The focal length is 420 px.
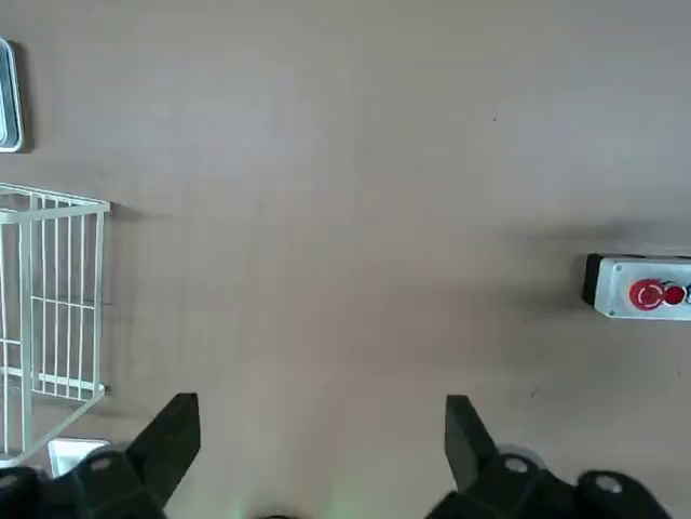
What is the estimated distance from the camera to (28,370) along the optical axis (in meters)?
0.503

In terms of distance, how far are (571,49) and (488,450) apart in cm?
58.0

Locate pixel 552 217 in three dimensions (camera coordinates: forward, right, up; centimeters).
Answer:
(56.8, 27.9, 6.5)

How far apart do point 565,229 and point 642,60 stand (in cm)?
22.6

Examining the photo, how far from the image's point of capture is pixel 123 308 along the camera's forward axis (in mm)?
639

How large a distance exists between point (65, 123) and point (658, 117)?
0.799m

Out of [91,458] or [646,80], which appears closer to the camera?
[91,458]

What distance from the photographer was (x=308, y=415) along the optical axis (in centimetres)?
65.6

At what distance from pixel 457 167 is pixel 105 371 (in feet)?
2.041

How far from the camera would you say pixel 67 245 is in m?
0.615

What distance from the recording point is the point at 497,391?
626mm

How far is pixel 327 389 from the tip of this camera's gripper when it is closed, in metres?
0.508

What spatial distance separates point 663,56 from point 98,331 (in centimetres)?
86.6

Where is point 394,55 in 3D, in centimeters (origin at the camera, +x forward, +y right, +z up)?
(53.9, 6.1, 27.1)

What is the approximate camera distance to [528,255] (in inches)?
22.88

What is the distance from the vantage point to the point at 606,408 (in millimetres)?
620

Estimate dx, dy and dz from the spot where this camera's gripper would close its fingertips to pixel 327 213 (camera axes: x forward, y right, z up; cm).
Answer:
(43.2, -1.9, 12.3)

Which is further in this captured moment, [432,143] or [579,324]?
[579,324]

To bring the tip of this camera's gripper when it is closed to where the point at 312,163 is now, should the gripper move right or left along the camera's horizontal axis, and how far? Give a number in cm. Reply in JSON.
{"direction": "left", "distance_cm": 3.9}

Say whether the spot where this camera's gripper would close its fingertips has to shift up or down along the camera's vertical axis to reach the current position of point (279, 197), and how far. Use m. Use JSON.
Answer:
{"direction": "up", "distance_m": 0.146}

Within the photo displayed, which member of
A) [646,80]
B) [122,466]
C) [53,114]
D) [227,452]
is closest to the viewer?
[122,466]

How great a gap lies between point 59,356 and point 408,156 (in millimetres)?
618

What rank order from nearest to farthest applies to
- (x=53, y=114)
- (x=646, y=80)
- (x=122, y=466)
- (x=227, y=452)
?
(x=122, y=466) → (x=646, y=80) → (x=53, y=114) → (x=227, y=452)

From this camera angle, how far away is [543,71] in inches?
20.88

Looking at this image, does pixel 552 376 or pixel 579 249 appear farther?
pixel 552 376

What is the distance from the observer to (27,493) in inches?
3.58

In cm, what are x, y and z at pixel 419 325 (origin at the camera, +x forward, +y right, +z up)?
(61.3, 10.5, -8.8)
